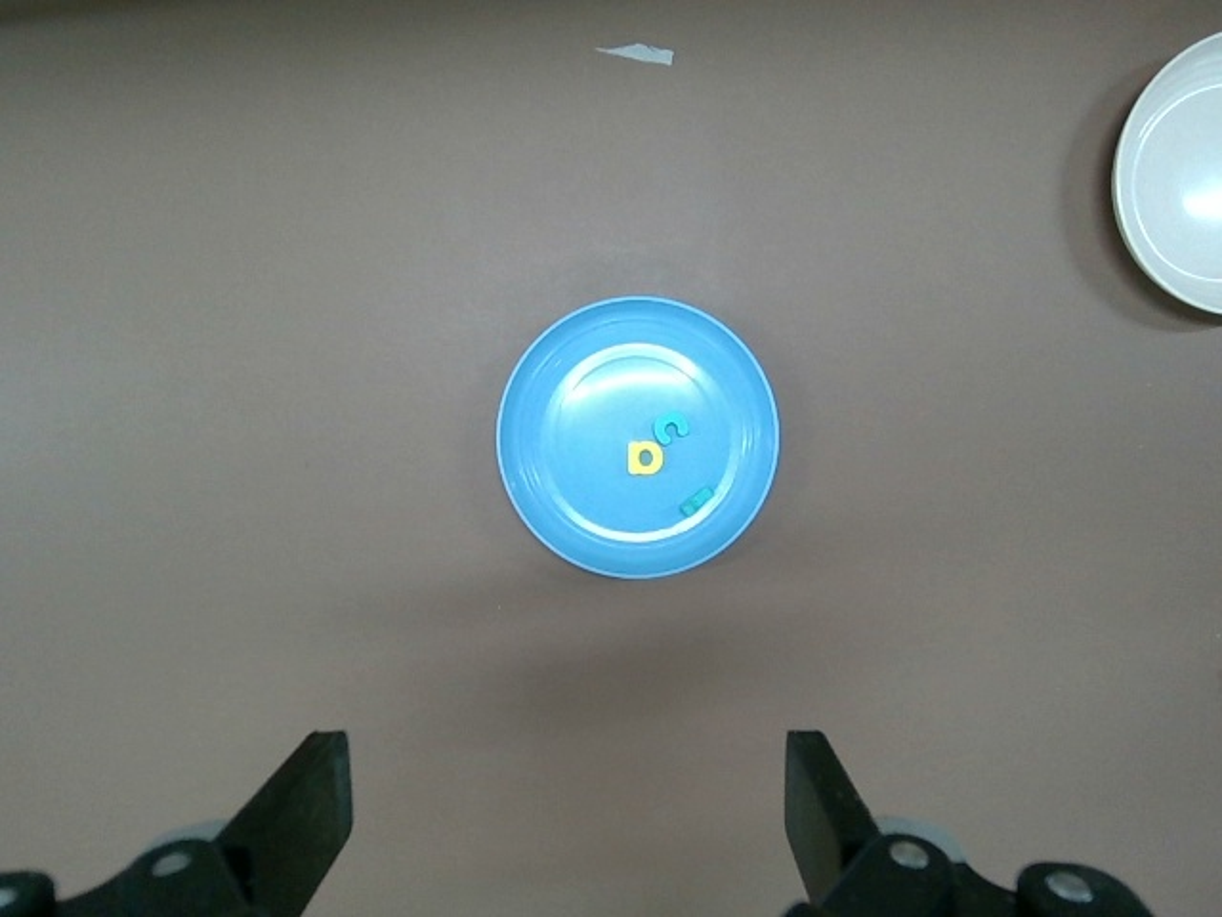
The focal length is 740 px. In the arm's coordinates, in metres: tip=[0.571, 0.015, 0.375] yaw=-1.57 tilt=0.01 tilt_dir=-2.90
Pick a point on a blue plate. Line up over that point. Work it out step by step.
Blue plate: at (638, 428)
Going straight down, the gripper lands at: (602, 501)
Offset right in the picture ≈ 0.027 m
Offset up in the picture ≈ 0.052 m
Picture right, in the arm's axes = (cos(yaw), sin(yaw)) = (cos(-1.57), sin(-1.57)) = (0.001, -1.000)
Picture up, in the arm's axes = (-sin(yaw), cos(yaw)) = (1.000, 0.001)
Move = offset right × picture right + offset up × picture up = 0.027 × (0.001, -1.000) + 0.052 × (1.000, 0.001) = (0.052, -0.027) m
New position = tip + move = (0.571, 0.015) + (0.052, -0.027) = (0.623, -0.012) m
Length of the move = √(0.052² + (-0.027)²) = 0.059 m
Lined up before the move (within 0.02 m)? 0.059 ≥ 0.02, so no
